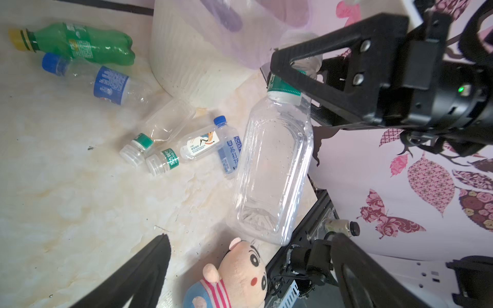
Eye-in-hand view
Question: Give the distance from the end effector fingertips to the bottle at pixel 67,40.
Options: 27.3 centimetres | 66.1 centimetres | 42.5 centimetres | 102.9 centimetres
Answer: 42.5 centimetres

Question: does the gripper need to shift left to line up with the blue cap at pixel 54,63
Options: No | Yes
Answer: Yes

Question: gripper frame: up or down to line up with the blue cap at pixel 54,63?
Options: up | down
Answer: up

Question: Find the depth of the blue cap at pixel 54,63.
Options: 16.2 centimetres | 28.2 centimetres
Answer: 28.2 centimetres

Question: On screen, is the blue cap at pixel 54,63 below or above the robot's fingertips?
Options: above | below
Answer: above

